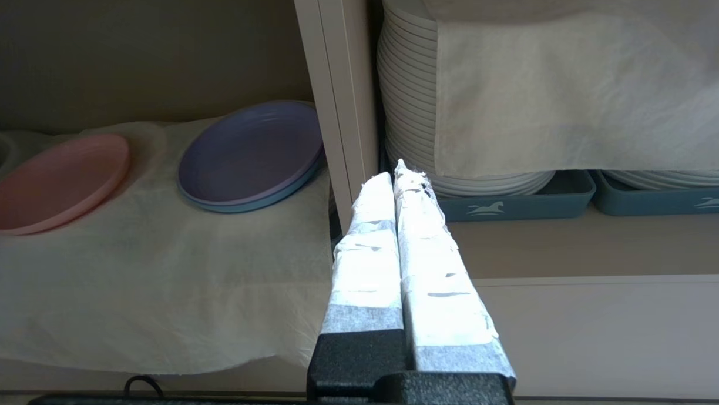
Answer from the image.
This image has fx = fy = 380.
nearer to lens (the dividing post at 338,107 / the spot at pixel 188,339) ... the dividing post at 338,107
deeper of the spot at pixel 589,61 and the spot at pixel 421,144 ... the spot at pixel 421,144
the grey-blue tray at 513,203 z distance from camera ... 41.6 cm
